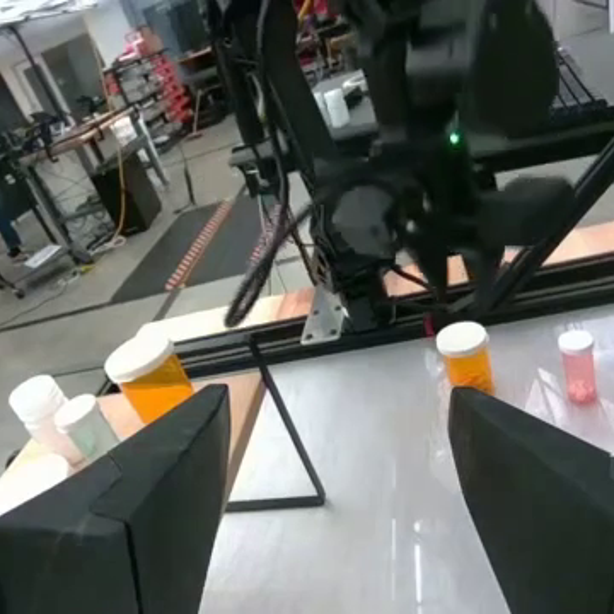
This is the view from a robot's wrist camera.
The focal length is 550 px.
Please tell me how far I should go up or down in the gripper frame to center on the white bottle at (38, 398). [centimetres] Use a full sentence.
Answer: The gripper's vertical error to the white bottle at (38, 398), expressed in its own frame, is 12.8 cm down.
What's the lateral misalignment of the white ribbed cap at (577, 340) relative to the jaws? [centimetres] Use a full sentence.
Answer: Laterally, the white ribbed cap at (577, 340) lies away from the gripper tips by 22.7 cm right.
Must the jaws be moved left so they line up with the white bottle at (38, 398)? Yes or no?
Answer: Yes
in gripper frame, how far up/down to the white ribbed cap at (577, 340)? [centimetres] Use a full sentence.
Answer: For the arm to point straight at the white ribbed cap at (577, 340), its up/down shift in the end effector's frame is 12.3 cm down.
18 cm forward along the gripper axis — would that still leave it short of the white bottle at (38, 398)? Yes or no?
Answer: Yes
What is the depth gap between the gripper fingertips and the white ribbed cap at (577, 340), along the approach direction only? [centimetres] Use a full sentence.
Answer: Along the gripper's pointing direction, the white ribbed cap at (577, 340) lies ahead of the fingertips by 32.7 cm.
